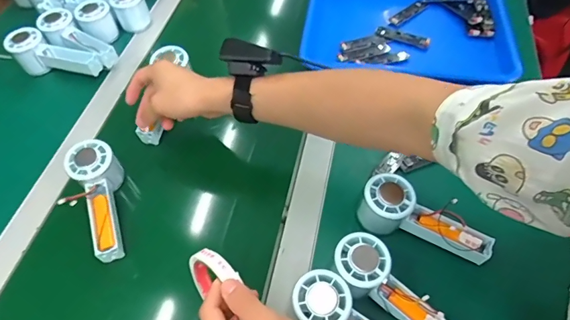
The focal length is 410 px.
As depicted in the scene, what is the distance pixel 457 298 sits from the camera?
18.48 inches

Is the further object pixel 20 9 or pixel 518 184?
pixel 20 9

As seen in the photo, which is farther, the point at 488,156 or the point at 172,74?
the point at 172,74

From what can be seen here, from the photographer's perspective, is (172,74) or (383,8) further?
(383,8)

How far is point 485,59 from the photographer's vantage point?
634 mm

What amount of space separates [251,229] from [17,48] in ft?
1.554

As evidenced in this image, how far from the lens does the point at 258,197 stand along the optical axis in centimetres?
67.6

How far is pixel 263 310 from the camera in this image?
36.1cm

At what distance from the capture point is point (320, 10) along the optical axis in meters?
0.789

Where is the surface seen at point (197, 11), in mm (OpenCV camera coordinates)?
(-199, -337, 924)

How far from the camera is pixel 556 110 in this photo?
28.9 centimetres

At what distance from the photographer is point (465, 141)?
0.333 metres

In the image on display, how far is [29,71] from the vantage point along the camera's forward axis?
0.672 m

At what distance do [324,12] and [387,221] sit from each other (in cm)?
50.3

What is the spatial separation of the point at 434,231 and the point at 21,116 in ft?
2.049

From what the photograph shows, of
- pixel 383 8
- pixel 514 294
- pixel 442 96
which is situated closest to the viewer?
pixel 442 96

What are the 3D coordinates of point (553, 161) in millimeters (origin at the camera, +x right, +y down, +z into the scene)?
(186, 1, 281)

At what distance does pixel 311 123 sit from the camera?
1.489ft

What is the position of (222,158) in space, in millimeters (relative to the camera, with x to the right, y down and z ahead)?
(-100, -2, 648)

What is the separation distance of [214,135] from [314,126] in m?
0.221

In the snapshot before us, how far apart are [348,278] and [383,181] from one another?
4.77 inches

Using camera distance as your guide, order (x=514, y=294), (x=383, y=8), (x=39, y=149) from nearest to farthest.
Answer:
(x=514, y=294) < (x=39, y=149) < (x=383, y=8)

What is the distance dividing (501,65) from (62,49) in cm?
70.2
